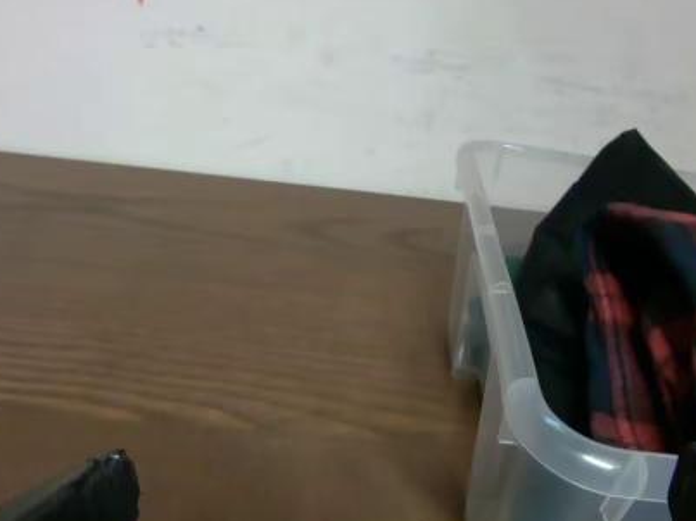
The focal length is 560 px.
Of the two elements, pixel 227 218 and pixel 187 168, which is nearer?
pixel 227 218

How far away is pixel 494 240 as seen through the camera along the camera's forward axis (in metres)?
0.251

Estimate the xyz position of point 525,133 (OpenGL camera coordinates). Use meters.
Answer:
(0.187, 0.133, -0.578)

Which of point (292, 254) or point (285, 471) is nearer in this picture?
point (285, 471)

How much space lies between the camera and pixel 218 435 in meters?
0.314

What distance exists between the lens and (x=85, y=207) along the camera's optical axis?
526 mm

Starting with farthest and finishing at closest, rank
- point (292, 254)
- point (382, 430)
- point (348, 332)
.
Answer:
point (292, 254) → point (348, 332) → point (382, 430)

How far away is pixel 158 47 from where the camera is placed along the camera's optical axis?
1.824ft

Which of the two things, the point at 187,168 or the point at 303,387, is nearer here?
the point at 303,387

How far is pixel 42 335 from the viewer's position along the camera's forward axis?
1.219ft

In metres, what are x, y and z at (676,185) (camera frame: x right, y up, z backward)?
(0.207, 0.048, -0.339)

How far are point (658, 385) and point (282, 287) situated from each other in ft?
0.959

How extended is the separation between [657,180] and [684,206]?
23mm

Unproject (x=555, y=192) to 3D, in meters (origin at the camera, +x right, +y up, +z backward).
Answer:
(0.143, 0.047, -0.377)

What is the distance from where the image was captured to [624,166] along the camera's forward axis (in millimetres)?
343

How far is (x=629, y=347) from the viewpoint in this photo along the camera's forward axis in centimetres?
23.5

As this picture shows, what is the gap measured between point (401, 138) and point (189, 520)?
16.83 inches

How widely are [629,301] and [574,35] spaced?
380mm

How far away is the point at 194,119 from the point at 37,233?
19.1 centimetres

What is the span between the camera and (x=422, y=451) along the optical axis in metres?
0.316

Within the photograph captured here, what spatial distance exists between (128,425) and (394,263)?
0.259 meters

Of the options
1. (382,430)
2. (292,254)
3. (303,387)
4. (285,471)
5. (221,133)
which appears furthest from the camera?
(221,133)

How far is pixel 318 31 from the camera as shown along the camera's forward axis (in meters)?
0.541
